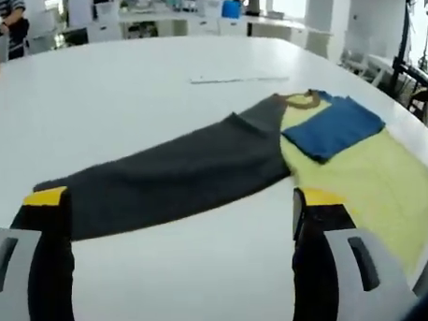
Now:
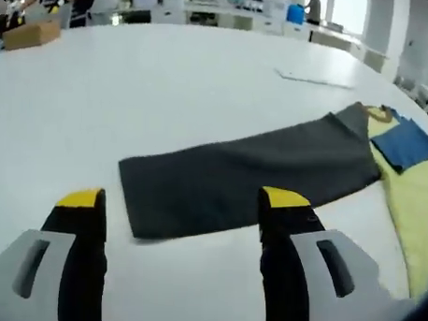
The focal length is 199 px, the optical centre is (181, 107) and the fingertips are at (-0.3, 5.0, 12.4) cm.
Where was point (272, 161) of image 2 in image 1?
[153, 173]
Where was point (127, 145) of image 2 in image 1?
[56, 165]
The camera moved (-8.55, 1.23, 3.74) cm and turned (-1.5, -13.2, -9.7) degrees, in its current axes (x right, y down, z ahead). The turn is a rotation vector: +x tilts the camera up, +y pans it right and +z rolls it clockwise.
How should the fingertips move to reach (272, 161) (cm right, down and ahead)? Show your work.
Same point in image 1: (153, 173)
Lens distortion: too large to triangulate
Depth by eye: about 19.1 cm
Right of the camera: about 9.7 cm
Down from the camera: about 5.7 cm
Offset = (right, down, depth) - fingertips = (9.7, 5.7, 19.1) - (-0.3, 5.0, 12.4) = (10.0, 0.7, 6.7) cm
Between the fingers? no
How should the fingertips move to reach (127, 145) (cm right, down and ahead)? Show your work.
Same point in image 1: (56, 165)
Lens distortion: too large to triangulate
Depth by eye: about 21.1 cm
Right of the camera: about -6.0 cm
Down from the camera: about 4.2 cm
Offset = (right, down, depth) - fingertips = (-6.0, 4.2, 21.1) - (-0.3, 5.0, 12.4) = (-5.7, -0.8, 8.7) cm
Between the fingers? no
